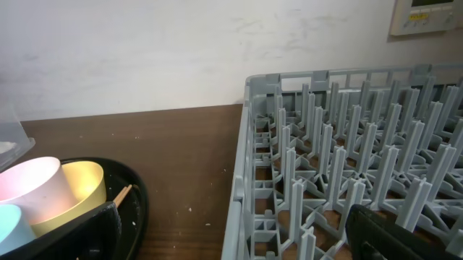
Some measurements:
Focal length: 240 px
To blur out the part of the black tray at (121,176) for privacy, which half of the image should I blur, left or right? left
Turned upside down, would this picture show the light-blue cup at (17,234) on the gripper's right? yes
